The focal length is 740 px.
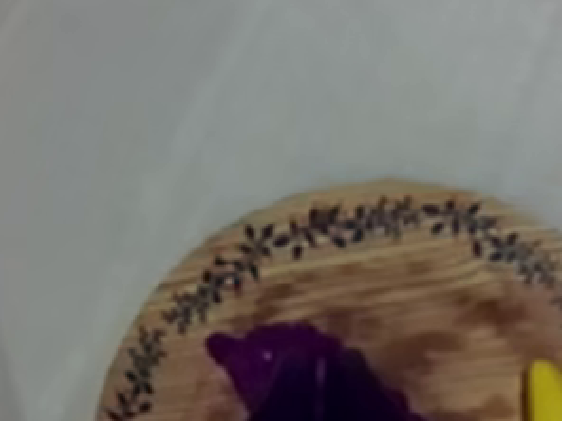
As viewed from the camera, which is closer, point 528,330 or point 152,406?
point 528,330

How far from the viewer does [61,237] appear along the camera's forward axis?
46.2 centimetres

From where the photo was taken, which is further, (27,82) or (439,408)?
(27,82)

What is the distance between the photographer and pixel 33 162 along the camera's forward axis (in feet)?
1.594

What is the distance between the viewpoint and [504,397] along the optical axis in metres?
0.362

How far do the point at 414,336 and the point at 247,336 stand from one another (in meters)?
0.092

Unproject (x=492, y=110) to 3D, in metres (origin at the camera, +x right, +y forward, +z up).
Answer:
(0.121, 0.408, 0.057)

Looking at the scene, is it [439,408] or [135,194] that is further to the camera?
[135,194]

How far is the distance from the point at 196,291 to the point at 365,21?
0.638 feet

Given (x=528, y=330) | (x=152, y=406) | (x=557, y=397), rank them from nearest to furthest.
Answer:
1. (x=557, y=397)
2. (x=528, y=330)
3. (x=152, y=406)

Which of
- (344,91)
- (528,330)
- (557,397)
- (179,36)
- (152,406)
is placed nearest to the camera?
(557,397)

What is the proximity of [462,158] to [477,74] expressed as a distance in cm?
5.4

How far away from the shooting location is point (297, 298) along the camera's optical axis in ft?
1.319

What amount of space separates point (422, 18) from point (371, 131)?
8.2cm

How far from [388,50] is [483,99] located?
66 millimetres

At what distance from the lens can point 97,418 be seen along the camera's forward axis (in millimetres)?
409

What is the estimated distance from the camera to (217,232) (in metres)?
0.431

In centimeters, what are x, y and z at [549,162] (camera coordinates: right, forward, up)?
(14.9, 39.0, 2.7)

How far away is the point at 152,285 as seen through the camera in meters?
0.435

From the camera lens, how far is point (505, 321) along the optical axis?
368mm

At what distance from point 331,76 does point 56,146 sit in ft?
0.629

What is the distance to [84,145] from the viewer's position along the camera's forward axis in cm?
47.7

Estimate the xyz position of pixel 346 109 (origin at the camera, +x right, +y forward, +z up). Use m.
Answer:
(0.039, 0.433, 0.060)
